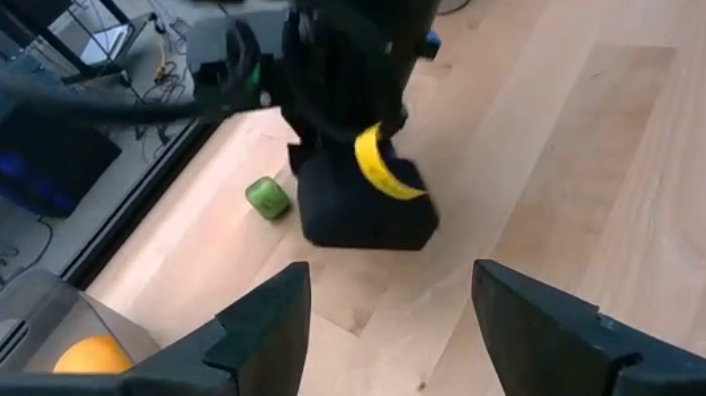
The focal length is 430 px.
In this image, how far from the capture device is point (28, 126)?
6.874 ft

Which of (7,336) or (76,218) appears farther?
(76,218)

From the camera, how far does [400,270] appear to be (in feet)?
0.85

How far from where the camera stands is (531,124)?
0.942ft

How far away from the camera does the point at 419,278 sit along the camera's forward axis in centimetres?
25.3

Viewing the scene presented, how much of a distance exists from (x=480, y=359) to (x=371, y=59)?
156mm

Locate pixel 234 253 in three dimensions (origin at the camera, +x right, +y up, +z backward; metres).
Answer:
(-0.089, -0.041, -0.321)

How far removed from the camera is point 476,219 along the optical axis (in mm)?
261

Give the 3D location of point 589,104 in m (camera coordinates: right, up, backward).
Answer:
(0.152, 0.060, -0.279)

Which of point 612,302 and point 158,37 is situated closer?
point 612,302

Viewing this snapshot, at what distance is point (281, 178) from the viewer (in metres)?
0.35

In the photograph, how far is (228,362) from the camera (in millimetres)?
58

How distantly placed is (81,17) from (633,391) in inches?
139.21

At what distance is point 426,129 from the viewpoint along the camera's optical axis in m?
0.32

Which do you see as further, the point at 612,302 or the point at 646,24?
the point at 646,24

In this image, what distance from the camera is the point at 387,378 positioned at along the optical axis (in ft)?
0.74

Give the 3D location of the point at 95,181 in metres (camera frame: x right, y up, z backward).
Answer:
(-1.394, 0.089, -2.305)

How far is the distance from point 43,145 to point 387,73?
8.224 ft

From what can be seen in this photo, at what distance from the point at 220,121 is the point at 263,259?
187mm

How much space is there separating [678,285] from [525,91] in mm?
160

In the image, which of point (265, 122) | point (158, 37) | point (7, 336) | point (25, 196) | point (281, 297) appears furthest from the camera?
point (158, 37)

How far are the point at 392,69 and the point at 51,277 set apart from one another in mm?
245

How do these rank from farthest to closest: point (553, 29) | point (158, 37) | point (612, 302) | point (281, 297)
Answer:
point (158, 37), point (553, 29), point (612, 302), point (281, 297)
